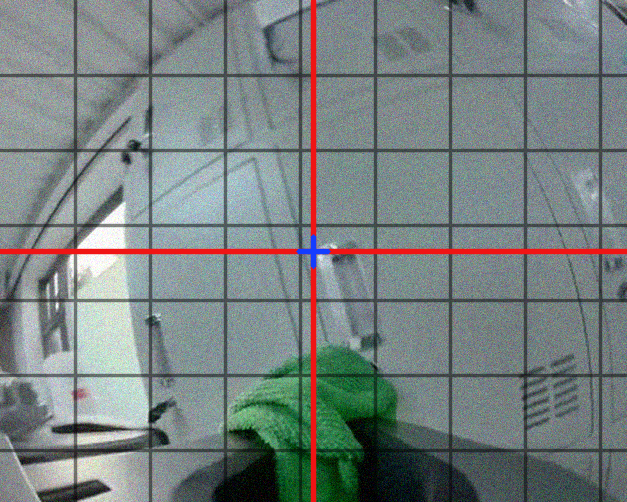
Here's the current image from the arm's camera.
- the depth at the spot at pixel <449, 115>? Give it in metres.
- 0.237 meters.
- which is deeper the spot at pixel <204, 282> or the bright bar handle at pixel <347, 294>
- The spot at pixel <204, 282>.
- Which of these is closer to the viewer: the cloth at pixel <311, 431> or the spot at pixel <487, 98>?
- The cloth at pixel <311, 431>.
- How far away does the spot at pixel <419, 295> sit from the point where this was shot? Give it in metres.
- 0.210 meters.
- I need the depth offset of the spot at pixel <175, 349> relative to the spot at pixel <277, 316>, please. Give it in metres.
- 0.042 meters.
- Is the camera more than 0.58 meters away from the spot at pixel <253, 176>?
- No.
